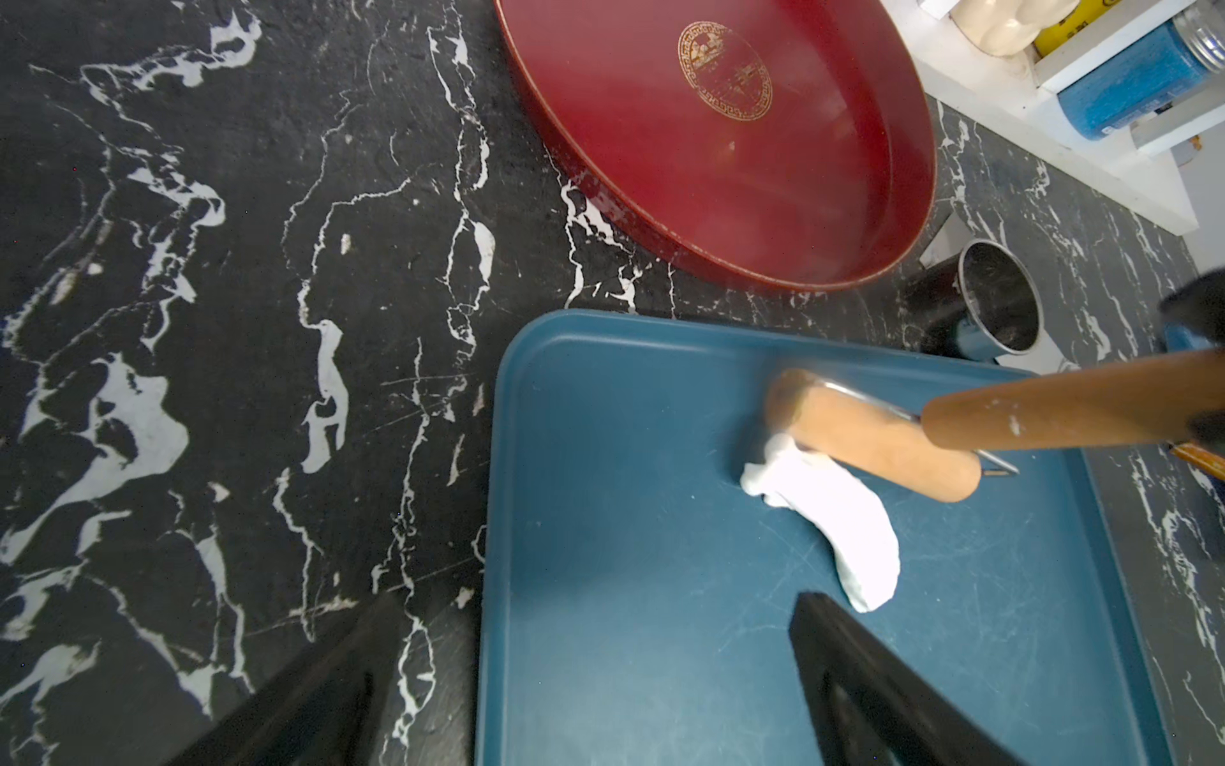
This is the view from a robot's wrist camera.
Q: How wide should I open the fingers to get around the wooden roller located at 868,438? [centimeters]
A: 2.8 cm
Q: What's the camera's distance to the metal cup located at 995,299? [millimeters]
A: 279 mm
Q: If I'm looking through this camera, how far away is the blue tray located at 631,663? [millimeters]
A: 165 mm
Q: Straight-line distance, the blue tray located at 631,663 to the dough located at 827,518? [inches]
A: 4.2 in
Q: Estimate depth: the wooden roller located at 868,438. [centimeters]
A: 18.7 cm
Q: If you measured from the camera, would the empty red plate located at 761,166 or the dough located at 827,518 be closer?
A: the dough
